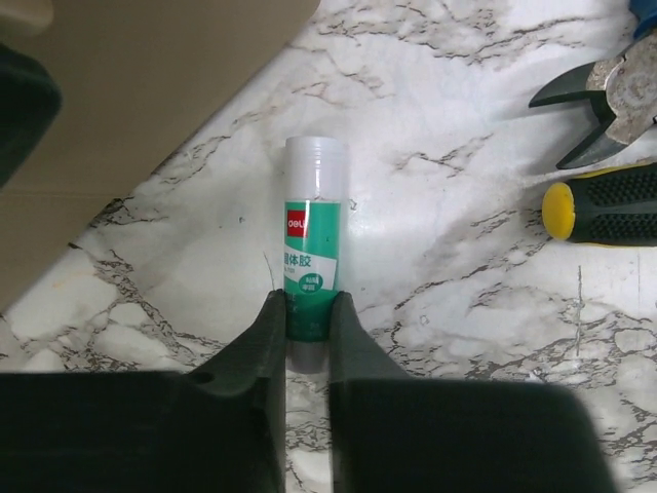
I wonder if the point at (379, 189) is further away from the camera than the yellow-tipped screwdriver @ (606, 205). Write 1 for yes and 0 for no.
1
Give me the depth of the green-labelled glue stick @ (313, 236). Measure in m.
0.133
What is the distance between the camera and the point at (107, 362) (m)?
0.176
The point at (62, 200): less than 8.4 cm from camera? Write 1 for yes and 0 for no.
0
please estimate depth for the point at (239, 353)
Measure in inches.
3.5
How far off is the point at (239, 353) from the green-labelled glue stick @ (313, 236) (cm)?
5.3
